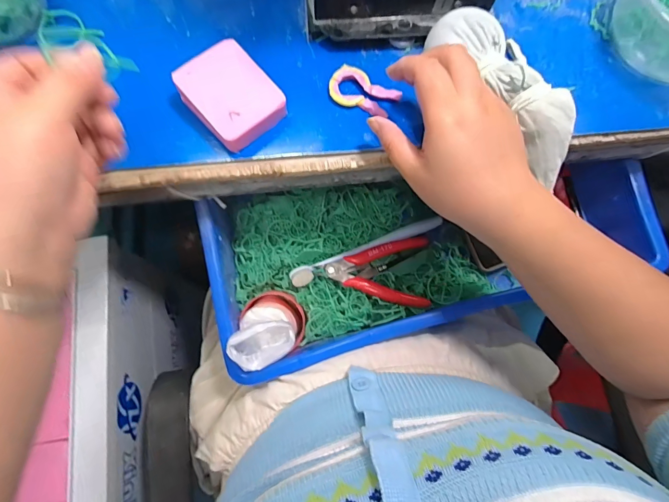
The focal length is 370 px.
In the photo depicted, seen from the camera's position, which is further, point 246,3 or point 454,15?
point 246,3

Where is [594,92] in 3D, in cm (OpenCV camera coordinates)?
(21.9, -13.4, 31.0)

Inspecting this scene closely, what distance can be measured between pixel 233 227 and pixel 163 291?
0.775ft

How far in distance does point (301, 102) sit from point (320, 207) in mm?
134

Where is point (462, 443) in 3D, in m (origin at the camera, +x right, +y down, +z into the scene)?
(0.070, 0.106, 0.202)

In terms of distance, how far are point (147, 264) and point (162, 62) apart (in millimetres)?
301

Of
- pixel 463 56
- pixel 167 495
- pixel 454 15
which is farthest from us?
pixel 167 495

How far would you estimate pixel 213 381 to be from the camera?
1.355 feet

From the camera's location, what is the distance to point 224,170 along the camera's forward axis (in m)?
0.291

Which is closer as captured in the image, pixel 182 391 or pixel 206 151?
pixel 206 151

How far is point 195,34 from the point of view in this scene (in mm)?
319

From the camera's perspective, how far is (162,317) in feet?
1.821

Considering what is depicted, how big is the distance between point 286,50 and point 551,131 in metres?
0.222

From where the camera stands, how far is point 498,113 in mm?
230

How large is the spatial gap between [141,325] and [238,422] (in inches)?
8.65

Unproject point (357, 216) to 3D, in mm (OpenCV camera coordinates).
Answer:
(26, -39, 414)

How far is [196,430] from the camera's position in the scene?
0.404m

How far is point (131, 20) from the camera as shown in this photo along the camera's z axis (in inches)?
12.65

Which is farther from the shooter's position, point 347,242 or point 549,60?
point 347,242

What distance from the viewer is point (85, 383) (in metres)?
0.389

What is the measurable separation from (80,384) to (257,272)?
0.221m

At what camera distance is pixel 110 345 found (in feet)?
1.343

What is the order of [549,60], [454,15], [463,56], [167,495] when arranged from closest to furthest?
[463,56], [454,15], [549,60], [167,495]
